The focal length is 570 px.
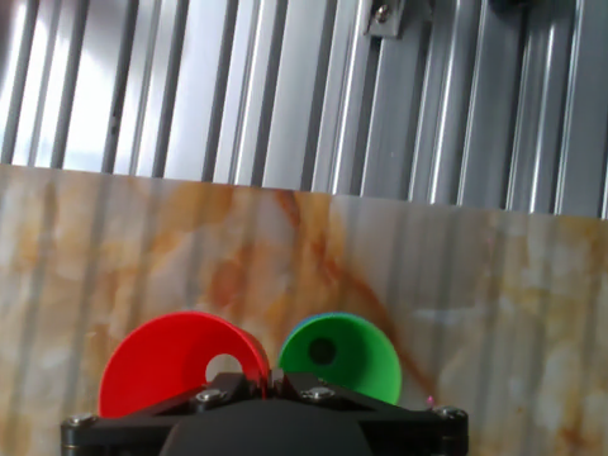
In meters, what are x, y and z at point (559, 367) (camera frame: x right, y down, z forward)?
(0.200, 0.110, 0.463)

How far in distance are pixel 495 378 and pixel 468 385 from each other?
0.023 metres

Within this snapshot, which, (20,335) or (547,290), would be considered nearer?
(20,335)

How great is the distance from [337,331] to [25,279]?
246mm

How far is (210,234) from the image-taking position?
45.1 centimetres

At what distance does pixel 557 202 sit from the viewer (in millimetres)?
472

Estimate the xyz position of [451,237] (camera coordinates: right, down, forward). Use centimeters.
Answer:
(11.7, 0.8, 46.3)

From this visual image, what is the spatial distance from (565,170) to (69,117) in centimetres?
40.0

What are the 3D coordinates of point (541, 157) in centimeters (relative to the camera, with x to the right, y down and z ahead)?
(19.1, -5.7, 47.2)

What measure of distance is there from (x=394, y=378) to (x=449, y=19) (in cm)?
29.3

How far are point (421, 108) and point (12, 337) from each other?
1.216ft

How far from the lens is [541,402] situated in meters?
0.460

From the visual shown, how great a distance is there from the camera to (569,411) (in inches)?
18.16

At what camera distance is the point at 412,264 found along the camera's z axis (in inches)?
18.10

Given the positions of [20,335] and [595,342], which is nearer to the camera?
[20,335]

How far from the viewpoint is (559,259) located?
0.467 meters

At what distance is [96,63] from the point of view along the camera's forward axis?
0.452m

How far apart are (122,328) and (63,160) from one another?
141mm

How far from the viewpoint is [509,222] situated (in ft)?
1.531

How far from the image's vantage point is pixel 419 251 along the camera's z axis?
1.512 feet
